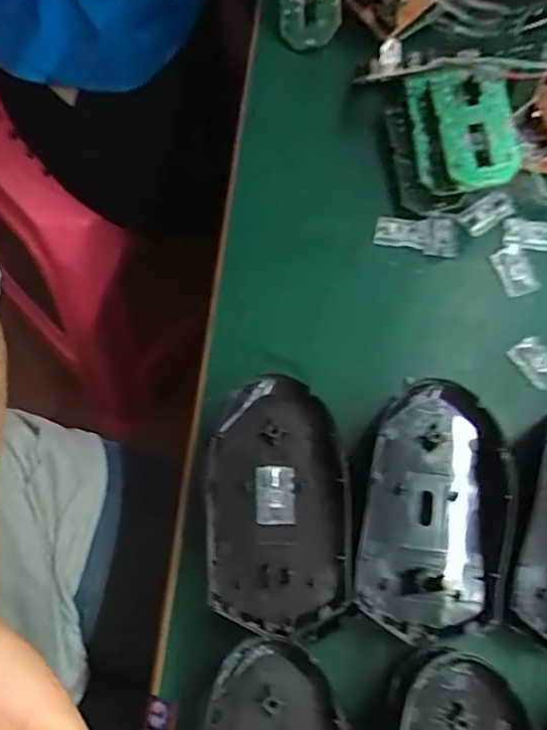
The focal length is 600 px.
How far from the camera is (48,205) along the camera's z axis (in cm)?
69.9

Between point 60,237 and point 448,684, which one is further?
point 60,237

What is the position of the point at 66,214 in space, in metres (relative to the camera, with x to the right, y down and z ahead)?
(-0.231, -0.152, 0.697)

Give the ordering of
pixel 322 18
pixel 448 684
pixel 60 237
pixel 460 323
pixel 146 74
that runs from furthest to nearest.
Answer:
pixel 60 237 > pixel 146 74 > pixel 322 18 > pixel 460 323 > pixel 448 684

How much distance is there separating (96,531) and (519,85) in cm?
35.4

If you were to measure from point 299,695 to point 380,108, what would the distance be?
31.8cm

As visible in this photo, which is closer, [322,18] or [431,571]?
[431,571]

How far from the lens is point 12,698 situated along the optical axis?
199 mm

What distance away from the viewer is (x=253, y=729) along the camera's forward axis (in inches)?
8.84

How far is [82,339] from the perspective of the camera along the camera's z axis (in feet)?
2.94

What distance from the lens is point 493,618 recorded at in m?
0.24

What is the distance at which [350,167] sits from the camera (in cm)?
39.3

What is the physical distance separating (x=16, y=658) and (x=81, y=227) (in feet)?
1.85

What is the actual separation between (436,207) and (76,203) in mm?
467

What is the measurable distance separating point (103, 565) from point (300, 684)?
202 mm

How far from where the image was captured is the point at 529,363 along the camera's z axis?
1.062 feet

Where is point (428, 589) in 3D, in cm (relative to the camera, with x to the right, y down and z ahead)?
(6.7, 10.0, 25.1)

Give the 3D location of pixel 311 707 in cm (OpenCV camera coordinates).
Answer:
(1.6, 14.6, 23.0)

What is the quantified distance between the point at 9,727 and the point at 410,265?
296 mm

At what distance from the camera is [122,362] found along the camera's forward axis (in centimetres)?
90.2

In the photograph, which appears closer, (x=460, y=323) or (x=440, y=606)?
(x=440, y=606)

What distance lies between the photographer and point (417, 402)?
0.29 meters

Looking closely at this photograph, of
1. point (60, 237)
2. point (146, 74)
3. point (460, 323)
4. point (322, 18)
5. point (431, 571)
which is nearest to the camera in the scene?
point (431, 571)
